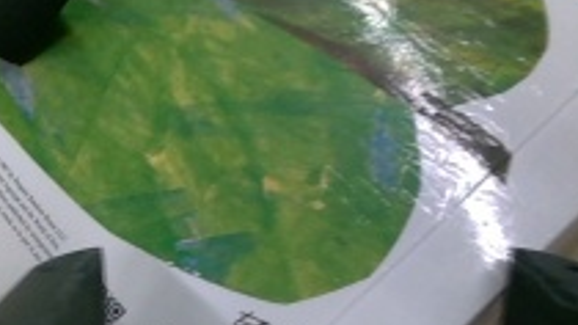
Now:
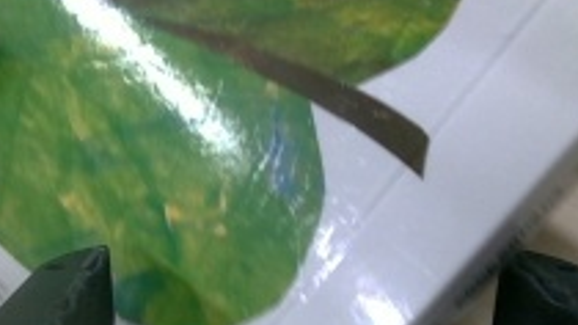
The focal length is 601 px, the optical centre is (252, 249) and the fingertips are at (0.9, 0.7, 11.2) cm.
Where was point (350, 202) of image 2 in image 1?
[441, 196]
